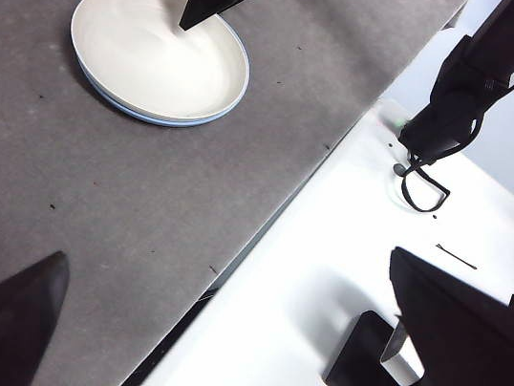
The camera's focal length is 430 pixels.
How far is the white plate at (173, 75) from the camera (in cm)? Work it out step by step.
Real size ~ 20.4 cm
Opposite edges: (78, 7), (239, 101)
Apparent size = sqrt((239 - 78)**2 + (101 - 7)**2) = 186 px
Depth = focal length * real size / apparent size = 430 * 20.4 / 186 = 47.2 cm
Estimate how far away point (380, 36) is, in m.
0.701
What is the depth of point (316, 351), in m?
0.407
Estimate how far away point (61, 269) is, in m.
0.118
